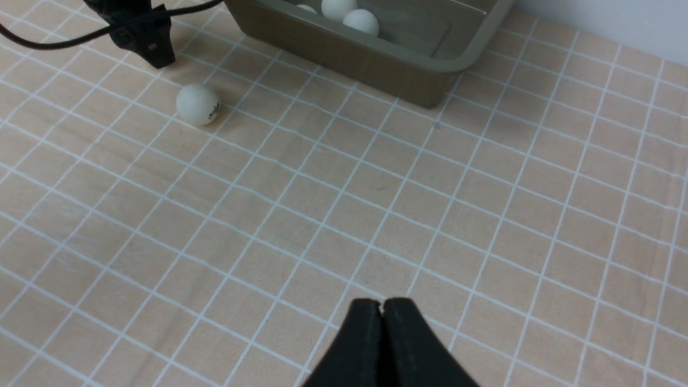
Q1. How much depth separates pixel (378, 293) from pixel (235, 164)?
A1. 71mm

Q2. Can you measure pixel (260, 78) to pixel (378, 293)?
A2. 272mm

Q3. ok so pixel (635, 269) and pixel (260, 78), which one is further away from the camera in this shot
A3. pixel (260, 78)

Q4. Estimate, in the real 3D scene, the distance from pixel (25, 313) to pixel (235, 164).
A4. 211mm

